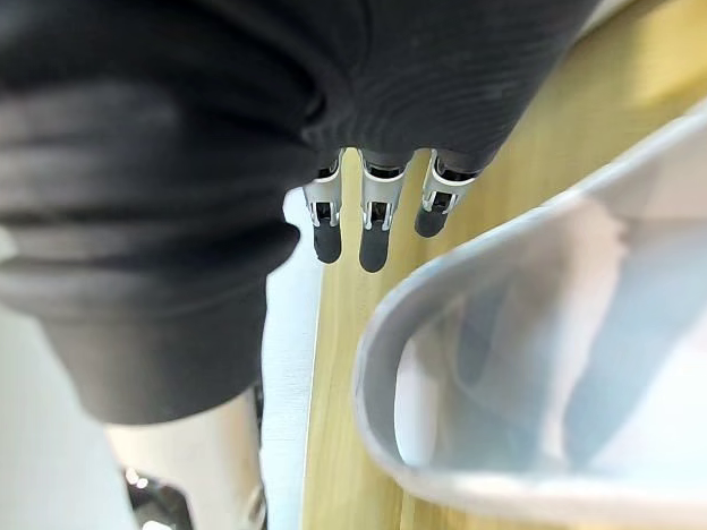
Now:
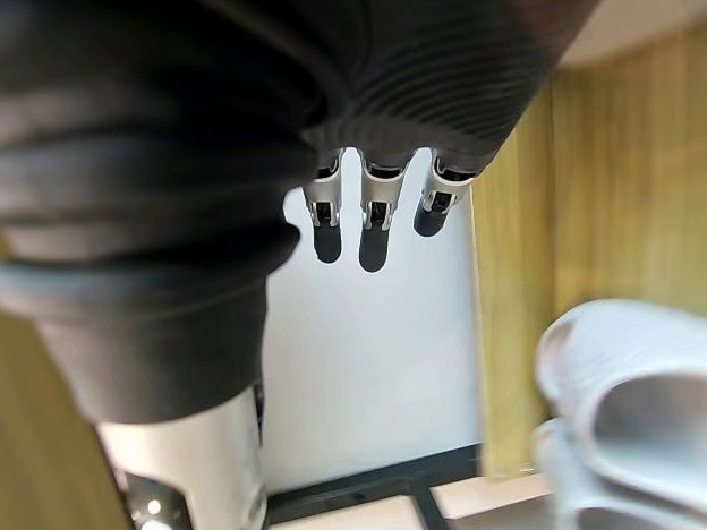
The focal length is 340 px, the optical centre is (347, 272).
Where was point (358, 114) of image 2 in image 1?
on the gripper
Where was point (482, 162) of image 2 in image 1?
on the gripper
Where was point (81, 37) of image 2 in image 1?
on the gripper
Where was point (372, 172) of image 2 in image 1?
on the gripper
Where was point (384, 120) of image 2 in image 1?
on the gripper
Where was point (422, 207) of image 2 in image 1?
on the gripper
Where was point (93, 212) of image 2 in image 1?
on the gripper
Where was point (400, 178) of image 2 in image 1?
on the gripper
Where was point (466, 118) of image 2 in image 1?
on the gripper
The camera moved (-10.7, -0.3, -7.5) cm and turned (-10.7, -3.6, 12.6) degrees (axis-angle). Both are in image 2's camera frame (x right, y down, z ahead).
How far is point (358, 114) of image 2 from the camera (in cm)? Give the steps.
Same point in image 1: it moves with the camera, so can't triangulate
Depth by eye ≈ 6.2 cm
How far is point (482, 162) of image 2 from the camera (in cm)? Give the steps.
Same point in image 1: it moves with the camera, so can't triangulate
Depth by eye ≈ 10.1 cm
